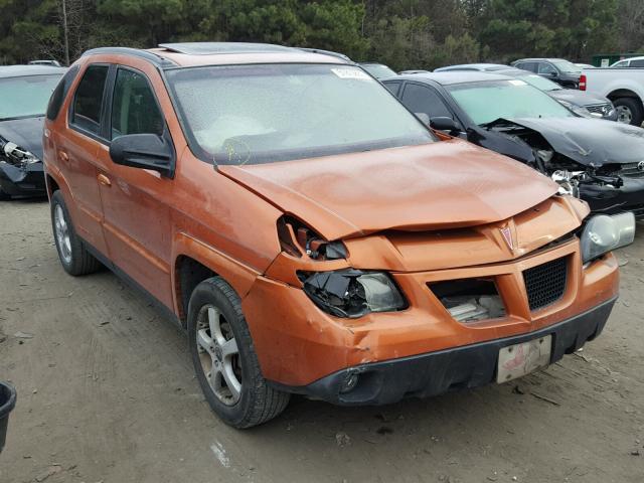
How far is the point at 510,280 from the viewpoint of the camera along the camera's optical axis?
110 inches

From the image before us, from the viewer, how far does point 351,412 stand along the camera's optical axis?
345cm

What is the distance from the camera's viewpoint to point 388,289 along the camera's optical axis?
8.93 feet

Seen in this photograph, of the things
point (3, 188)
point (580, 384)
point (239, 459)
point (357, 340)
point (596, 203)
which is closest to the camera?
point (357, 340)

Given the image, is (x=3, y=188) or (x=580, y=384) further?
(x=3, y=188)

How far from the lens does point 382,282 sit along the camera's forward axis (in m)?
2.72

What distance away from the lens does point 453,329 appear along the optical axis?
270 centimetres

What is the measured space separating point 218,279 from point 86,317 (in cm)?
206

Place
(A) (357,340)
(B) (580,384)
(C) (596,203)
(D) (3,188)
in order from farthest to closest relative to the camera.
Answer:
(D) (3,188)
(C) (596,203)
(B) (580,384)
(A) (357,340)

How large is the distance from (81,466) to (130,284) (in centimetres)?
147

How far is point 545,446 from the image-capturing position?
3.12 m

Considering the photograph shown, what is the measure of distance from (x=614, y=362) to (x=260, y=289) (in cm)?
231

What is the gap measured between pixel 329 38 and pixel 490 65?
19.1 m

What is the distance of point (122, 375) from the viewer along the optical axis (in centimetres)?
391

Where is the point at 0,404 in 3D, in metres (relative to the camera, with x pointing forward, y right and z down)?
(2.29, -1.08, 0.55)

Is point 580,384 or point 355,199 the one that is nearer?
point 355,199

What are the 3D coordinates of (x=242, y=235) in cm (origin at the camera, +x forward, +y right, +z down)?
(293, -34, -2)

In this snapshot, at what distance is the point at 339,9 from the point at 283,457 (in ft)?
113

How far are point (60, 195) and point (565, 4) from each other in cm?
5130

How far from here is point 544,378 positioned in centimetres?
373

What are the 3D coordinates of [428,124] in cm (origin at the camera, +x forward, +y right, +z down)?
(455, 71, -79)

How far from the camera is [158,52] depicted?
423 cm
